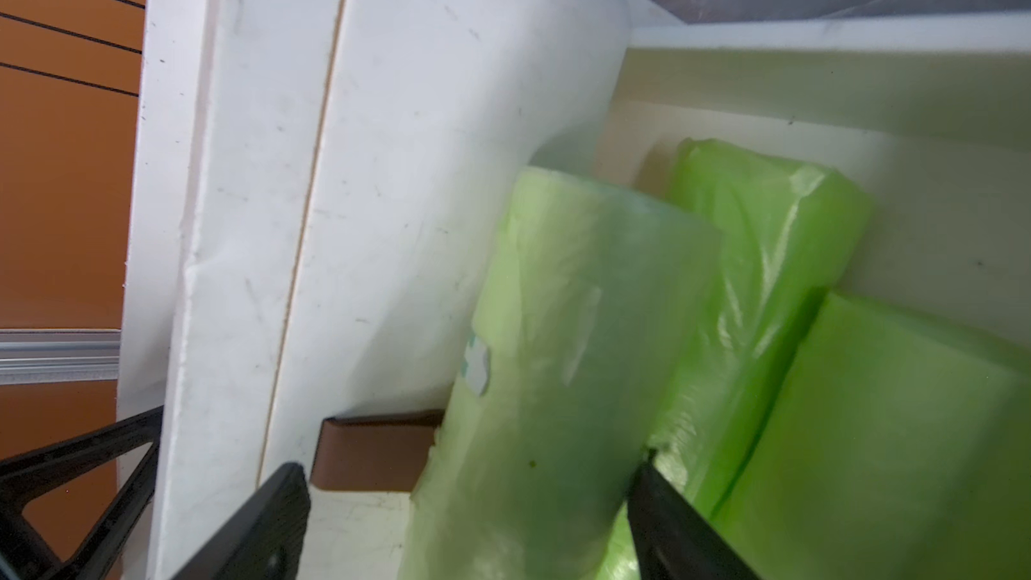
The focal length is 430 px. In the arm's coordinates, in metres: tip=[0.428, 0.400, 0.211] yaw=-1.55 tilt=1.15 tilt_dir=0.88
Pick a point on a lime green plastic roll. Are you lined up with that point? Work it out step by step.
Lime green plastic roll: at (597, 282)
Where the gripper would land if lowered straight down: (465, 486)
Offset right in the picture ≈ 0.031 m
Offset up in the picture ≈ 0.040 m
Picture right, in the arm's axes = (cos(yaw), sin(yaw)) = (cos(-1.55), sin(-1.55)) = (0.021, -1.000)
Picture up, in the arm's axes = (-sin(yaw), cos(yaw)) = (1.000, 0.021)
Move = offset right · picture right + offset up · picture up = 0.031 · (0.021, -1.000) + 0.040 · (1.000, 0.021) = (0.041, -0.030) m
New position = tip + move = (0.428, 0.400) + (0.041, -0.030) = (0.469, 0.370) m
Length of the move = √(0.041² + (-0.030)²) = 0.051 m
Lined up (within 0.02 m)? 0.051 ≥ 0.02, so no
